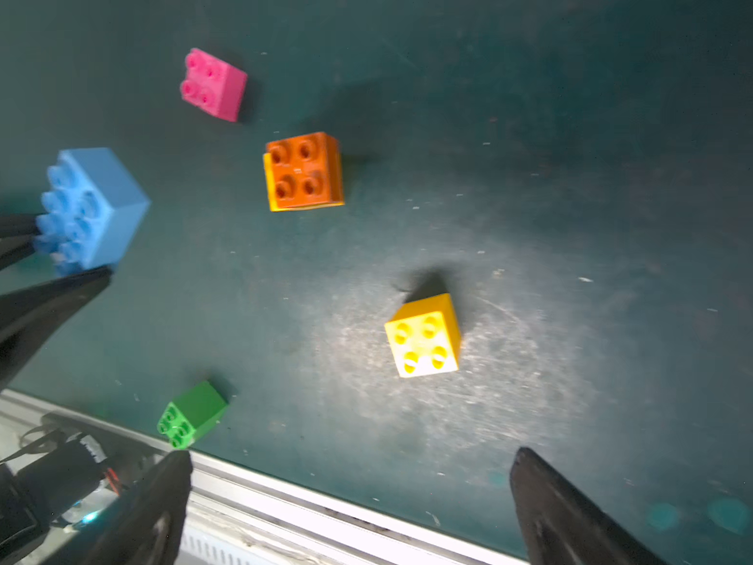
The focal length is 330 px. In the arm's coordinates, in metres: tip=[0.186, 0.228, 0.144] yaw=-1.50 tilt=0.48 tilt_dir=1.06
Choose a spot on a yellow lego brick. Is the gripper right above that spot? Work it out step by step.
Yellow lego brick: at (424, 335)
Spot straight below the gripper: (413, 349)
Error right in the picture ≈ 0.006 m
Error up in the picture ≈ 0.009 m
Picture right, in the arm's axes = (cos(yaw), sin(yaw)) = (cos(-1.50), sin(-1.50)) = (0.071, -0.997)
Picture up, in the arm's axes = (-sin(yaw), cos(yaw)) = (0.997, 0.071)
Move = error right * picture right + error up * picture up = 0.006 * (0.071, -0.997) + 0.009 * (0.997, 0.071) = (0.009, -0.005) m
Goal = tip + move = (0.186, 0.228) + (0.009, -0.005) = (0.195, 0.223) m
Length of the move = sqrt(0.009^2 + (-0.005)^2) = 0.010 m
Lined up (within 0.02 m)? 0.010 < 0.02, so yes
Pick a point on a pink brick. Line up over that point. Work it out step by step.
Pink brick: at (214, 83)
Spot straight below the gripper: (413, 349)
Error right in the picture ≈ -0.146 m
Error up in the picture ≈ 0.149 m
Picture right, in the arm's axes = (cos(yaw), sin(yaw)) = (cos(-1.50), sin(-1.50)) = (0.071, -0.997)
Picture up, in the arm's axes = (-sin(yaw), cos(yaw)) = (0.997, 0.071)
Move = error right * picture right + error up * picture up = -0.146 * (0.071, -0.997) + 0.149 * (0.997, 0.071) = (0.138, 0.156) m
Goal = tip + move = (0.186, 0.228) + (0.138, 0.156) = (0.324, 0.384) m
Length of the move = sqrt(0.138^2 + 0.156^2) = 0.208 m
Lined up before moving (within 0.02 m)? 0.208 >= 0.02, so no
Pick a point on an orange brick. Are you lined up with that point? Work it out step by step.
Orange brick: at (301, 160)
Spot straight below the gripper: (413, 349)
Error right in the picture ≈ -0.055 m
Error up in the picture ≈ 0.092 m
Picture right, in the arm's axes = (cos(yaw), sin(yaw)) = (cos(-1.50), sin(-1.50)) = (0.071, -0.997)
Picture up, in the arm's axes = (-sin(yaw), cos(yaw)) = (0.997, 0.071)
Move = error right * picture right + error up * picture up = -0.055 * (0.071, -0.997) + 0.092 * (0.997, 0.071) = (0.088, 0.061) m
Goal = tip + move = (0.186, 0.228) + (0.088, 0.061) = (0.274, 0.289) m
Length of the move = sqrt(0.088^2 + 0.061^2) = 0.107 m
Lined up (within 0.02 m)? 0.107 >= 0.02, so no
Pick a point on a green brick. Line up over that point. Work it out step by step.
Green brick: at (191, 414)
Spot straight below the gripper: (413, 349)
Error right in the picture ≈ -0.187 m
Error up in the picture ≈ -0.090 m
Picture right, in the arm's axes = (cos(yaw), sin(yaw)) = (cos(-1.50), sin(-1.50)) = (0.071, -0.997)
Picture up, in the arm's axes = (-sin(yaw), cos(yaw)) = (0.997, 0.071)
Move = error right * picture right + error up * picture up = -0.187 * (0.071, -0.997) + (-0.090) * (0.997, 0.071) = (-0.103, 0.180) m
Goal = tip + move = (0.186, 0.228) + (-0.103, 0.180) = (0.083, 0.408) m
Length of the move = sqrt((-0.103)^2 + 0.180^2) = 0.207 m
Lined up before moving (within 0.02 m)? 0.207 >= 0.02, so no
